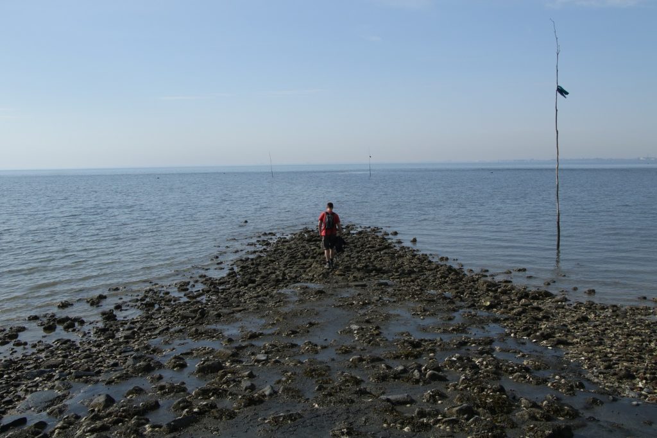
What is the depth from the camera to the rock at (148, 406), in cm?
875.0
